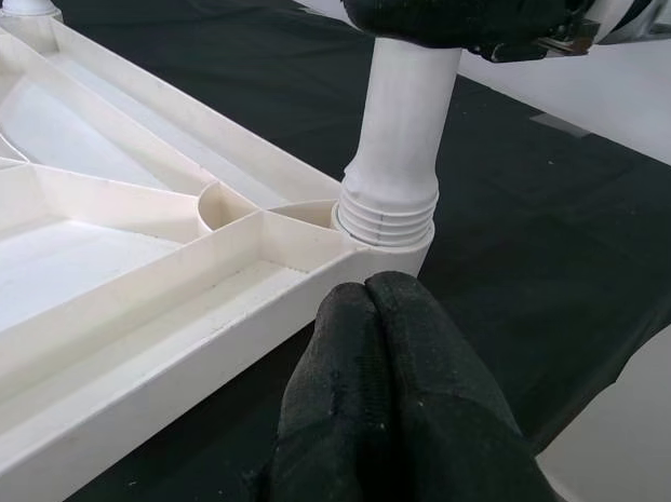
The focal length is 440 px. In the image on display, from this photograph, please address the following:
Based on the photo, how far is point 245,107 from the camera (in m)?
0.452

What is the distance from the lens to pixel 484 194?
1.223ft

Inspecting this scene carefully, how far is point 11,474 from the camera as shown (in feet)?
0.424

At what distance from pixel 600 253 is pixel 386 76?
23.8cm

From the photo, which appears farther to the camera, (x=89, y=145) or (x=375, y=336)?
(x=89, y=145)

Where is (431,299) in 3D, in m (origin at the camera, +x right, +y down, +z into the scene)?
(0.018, 0.009, 0.081)

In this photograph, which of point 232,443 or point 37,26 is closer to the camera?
point 232,443

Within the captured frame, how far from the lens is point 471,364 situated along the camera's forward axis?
65 millimetres

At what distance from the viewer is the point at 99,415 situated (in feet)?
0.484

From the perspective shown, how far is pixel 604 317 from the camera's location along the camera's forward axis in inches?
10.84

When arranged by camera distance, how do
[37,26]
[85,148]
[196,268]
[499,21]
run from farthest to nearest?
[37,26] > [85,148] > [196,268] > [499,21]

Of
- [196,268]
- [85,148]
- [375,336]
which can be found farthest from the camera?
[85,148]

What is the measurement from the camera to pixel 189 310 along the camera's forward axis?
225 millimetres

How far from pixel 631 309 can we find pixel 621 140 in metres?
0.311

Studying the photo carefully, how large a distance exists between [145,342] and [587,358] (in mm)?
242

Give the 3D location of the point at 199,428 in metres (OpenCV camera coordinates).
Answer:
(-0.060, 0.078, 0.192)

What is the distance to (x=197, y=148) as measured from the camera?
1.149ft

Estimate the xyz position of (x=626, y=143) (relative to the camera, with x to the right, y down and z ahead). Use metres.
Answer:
(0.339, -0.126, 0.502)

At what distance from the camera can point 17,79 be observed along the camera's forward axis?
43.7 cm

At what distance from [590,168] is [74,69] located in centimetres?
54.7

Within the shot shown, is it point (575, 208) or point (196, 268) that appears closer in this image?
point (196, 268)

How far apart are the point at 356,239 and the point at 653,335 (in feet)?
0.719

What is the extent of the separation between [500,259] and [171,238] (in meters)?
0.220
